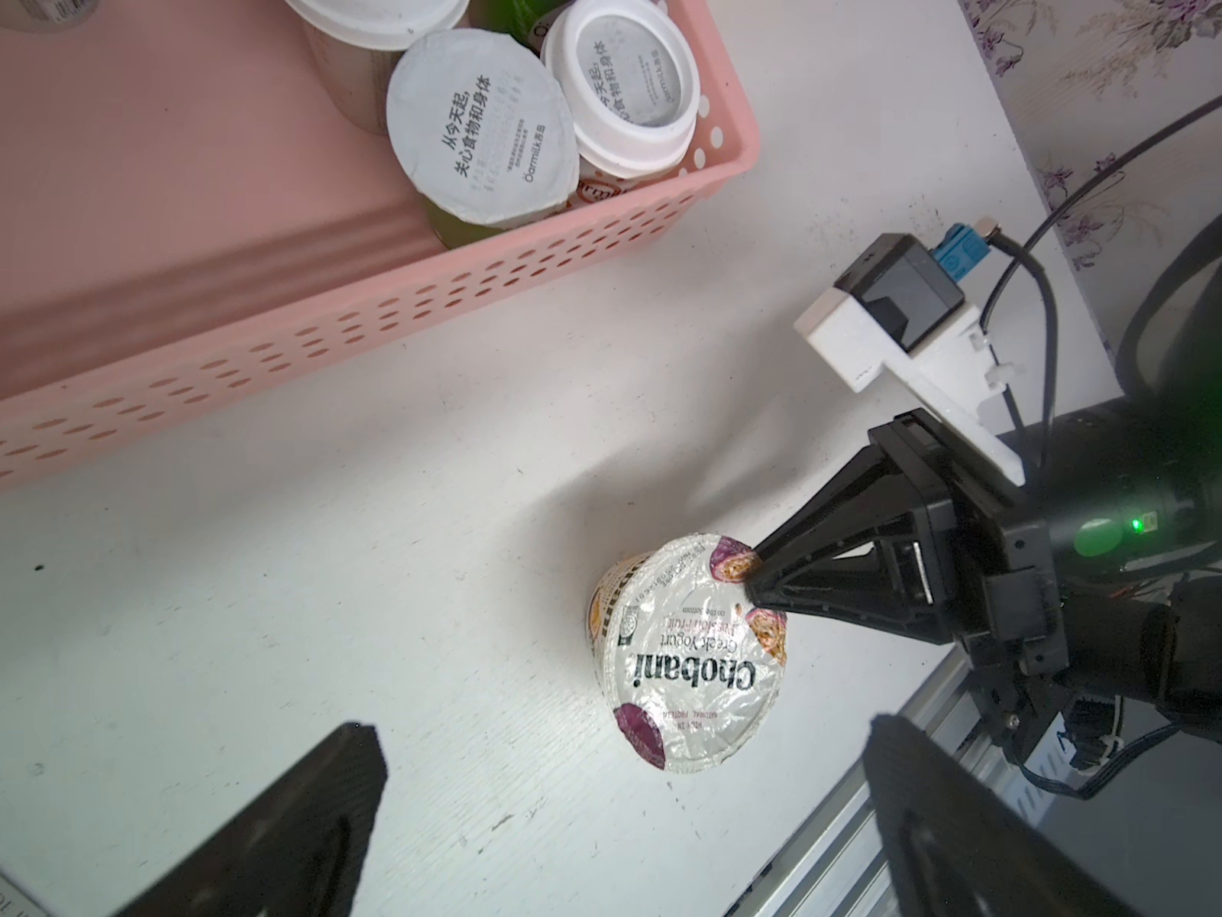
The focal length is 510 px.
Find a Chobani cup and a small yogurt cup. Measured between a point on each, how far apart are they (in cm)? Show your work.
Chobani cup: pixel (690, 651), depth ≈ 21.2 cm
Small yogurt cup: pixel (618, 59), depth ≈ 21.9 cm
Gap in the image plane ≈ 23.5 cm
Depth gap = 21.9 - 21.2 = 0.7 cm
Straight-line distance = sqrt(gap in the image plane^2 + depth gap^2) = sqrt(23.5^2 + 0.7^2) = 23.5 cm
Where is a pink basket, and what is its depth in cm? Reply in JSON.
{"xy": [165, 240], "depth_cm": 21.3}
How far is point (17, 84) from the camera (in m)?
0.200
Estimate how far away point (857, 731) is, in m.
0.322
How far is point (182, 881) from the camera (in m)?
0.061
